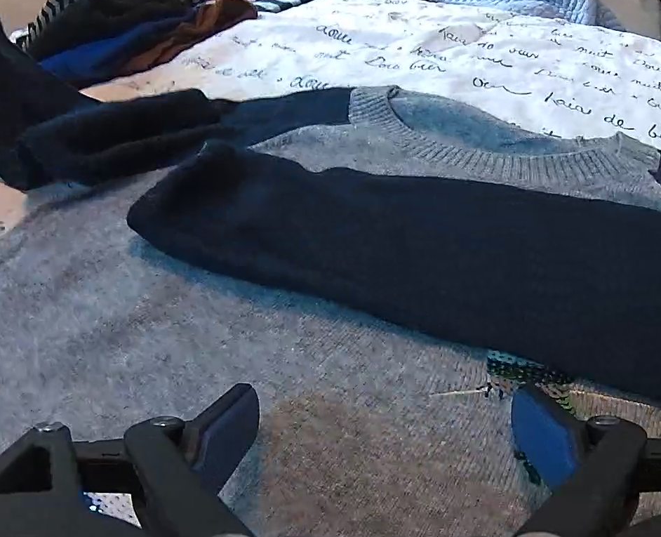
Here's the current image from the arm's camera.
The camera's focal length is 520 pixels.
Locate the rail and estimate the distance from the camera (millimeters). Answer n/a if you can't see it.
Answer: n/a
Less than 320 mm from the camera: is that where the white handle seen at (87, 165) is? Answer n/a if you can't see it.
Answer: n/a
